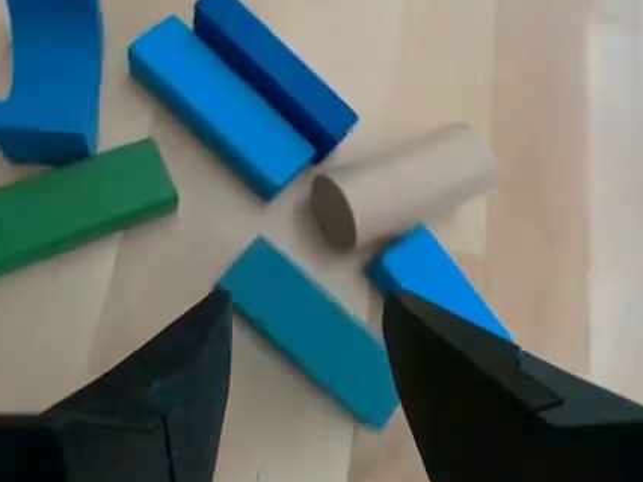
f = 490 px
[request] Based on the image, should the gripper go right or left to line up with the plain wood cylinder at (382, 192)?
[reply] right
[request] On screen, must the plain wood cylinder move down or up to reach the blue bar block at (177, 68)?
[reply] up
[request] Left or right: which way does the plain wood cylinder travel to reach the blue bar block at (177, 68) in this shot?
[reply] left
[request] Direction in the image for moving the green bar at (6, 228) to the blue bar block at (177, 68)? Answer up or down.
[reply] up
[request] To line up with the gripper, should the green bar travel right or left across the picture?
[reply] right
